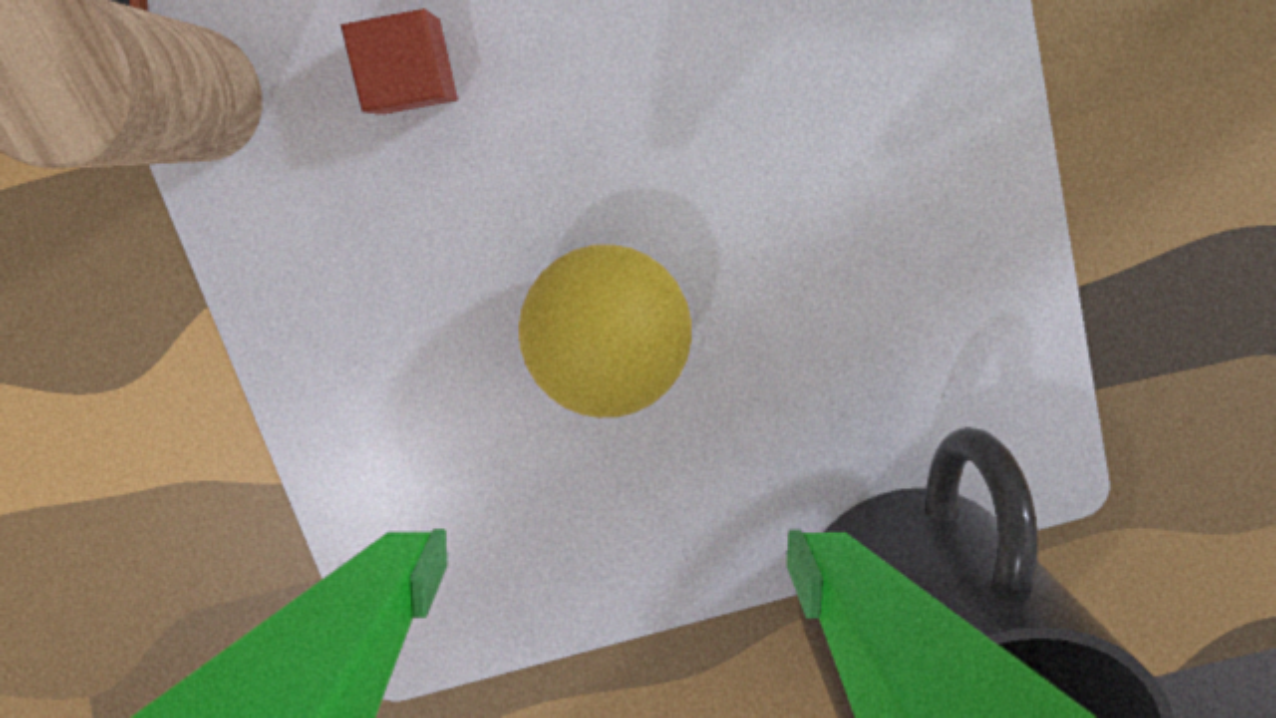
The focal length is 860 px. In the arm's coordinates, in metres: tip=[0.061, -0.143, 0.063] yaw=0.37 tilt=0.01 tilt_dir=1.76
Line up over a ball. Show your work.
Ball: pixel (605, 332)
Spot straight below the gripper: (618, 393)
Error right in the picture ≈ -0.004 m
Error up in the picture ≈ 0.019 m
Picture right, in the arm's axes = (cos(yaw), sin(yaw)) = (cos(0.37), sin(0.37)) = (0.932, 0.362)
Picture up, in the arm's axes = (-sin(yaw), cos(yaw)) = (-0.362, 0.932)
Move = error right × picture right + error up × picture up = -0.004 × (0.932, 0.362) + 0.019 × (-0.362, 0.932) = (-0.011, 0.016) m
New position = tip + move = (0.061, -0.143) + (-0.011, 0.016) = (0.050, -0.127) m
Length of the move = √((-0.011)² + 0.016²) = 0.019 m
Lined up to begin with (within 0.02 m)? 0.019 < 0.02, so yes
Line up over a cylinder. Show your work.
Cylinder: pixel (118, 86)
Spot straight below the gripper: (618, 393)
Error right in the picture ≈ -0.112 m
Error up in the picture ≈ 0.079 m
Picture right, in the arm's axes = (cos(yaw), sin(yaw)) = (cos(0.37), sin(0.37)) = (0.932, 0.362)
Picture up, in the arm's axes = (-sin(yaw), cos(yaw)) = (-0.362, 0.932)
Move = error right × picture right + error up × picture up = -0.112 × (0.932, 0.362) + 0.079 × (-0.362, 0.932) = (-0.133, 0.033) m
New position = tip + move = (0.061, -0.143) + (-0.133, 0.033) = (-0.072, -0.110) m
Length of the move = √((-0.133)² + 0.033²) = 0.137 m
Lined up to begin with (within 0.02 m)? 0.137 ≥ 0.02, so no
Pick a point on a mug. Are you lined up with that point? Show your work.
Mug: pixel (989, 603)
Spot straight below the gripper: (618, 393)
Error right in the picture ≈ 0.099 m
Error up in the picture ≈ -0.048 m
Picture right, in the arm's axes = (cos(yaw), sin(yaw)) = (cos(0.37), sin(0.37)) = (0.932, 0.362)
Picture up, in the arm's axes = (-sin(yaw), cos(yaw)) = (-0.362, 0.932)
Move = error right × picture right + error up × picture up = 0.099 × (0.932, 0.362) + (-0.048) × (-0.362, 0.932) = (0.110, -0.009) m
New position = tip + move = (0.061, -0.143) + (0.110, -0.009) = (0.171, -0.152) m
Length of the move = √(0.110² + (-0.009)²) = 0.110 m
Lined up (within 0.02 m)? 0.110 ≥ 0.02, so no
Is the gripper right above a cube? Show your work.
Cube: pixel (399, 62)
Spot straight below the gripper: (618, 393)
Error right in the picture ≈ -0.062 m
Error up in the picture ≈ 0.089 m
Picture right, in the arm's axes = (cos(yaw), sin(yaw)) = (cos(0.37), sin(0.37)) = (0.932, 0.362)
Picture up, in the arm's axes = (-sin(yaw), cos(yaw)) = (-0.362, 0.932)
Move = error right × picture right + error up × picture up = -0.062 × (0.932, 0.362) + 0.089 × (-0.362, 0.932) = (-0.090, 0.061) m
New position = tip + move = (0.061, -0.143) + (-0.090, 0.061) = (-0.029, -0.082) m
Length of the move = √((-0.090)² + 0.061²) = 0.109 m
Lined up (within 0.02 m)? 0.109 ≥ 0.02, so no
